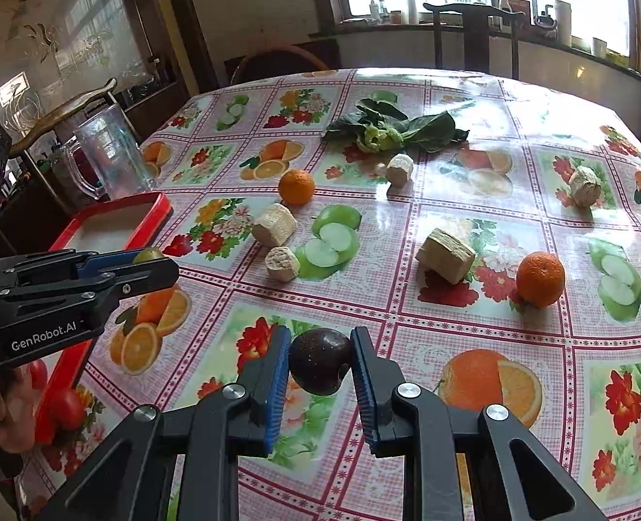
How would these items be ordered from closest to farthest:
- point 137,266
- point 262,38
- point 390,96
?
point 137,266 < point 390,96 < point 262,38

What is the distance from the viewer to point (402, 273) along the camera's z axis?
203mm

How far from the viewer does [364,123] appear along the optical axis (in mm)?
326

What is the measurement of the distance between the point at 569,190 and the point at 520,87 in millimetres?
238

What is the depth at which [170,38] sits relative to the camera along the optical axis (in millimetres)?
1147

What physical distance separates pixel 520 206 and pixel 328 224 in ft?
0.584

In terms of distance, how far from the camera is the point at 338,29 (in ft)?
4.021

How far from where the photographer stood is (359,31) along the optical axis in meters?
1.190

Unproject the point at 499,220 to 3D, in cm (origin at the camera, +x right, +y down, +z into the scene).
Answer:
(15.1, -3.3, 21.8)

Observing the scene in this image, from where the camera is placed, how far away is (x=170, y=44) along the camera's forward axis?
1.166m

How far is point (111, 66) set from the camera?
3.302 feet

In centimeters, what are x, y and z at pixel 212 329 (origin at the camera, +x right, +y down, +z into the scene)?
(-7.7, 5.0, 20.0)

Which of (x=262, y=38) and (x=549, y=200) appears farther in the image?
(x=262, y=38)

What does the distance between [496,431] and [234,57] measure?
2.076 metres

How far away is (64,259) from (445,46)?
4.928 feet

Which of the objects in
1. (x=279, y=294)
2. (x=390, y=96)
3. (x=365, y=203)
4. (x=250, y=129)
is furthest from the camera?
(x=250, y=129)

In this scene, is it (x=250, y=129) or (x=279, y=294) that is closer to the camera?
(x=279, y=294)

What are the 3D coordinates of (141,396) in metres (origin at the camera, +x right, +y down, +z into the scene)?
(-0.126, 0.096, 0.167)

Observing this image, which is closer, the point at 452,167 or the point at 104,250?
the point at 452,167

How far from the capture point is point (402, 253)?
0.708 ft

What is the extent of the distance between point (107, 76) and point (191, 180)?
137.8cm

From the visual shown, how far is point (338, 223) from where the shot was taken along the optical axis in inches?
9.94

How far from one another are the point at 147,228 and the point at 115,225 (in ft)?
0.364
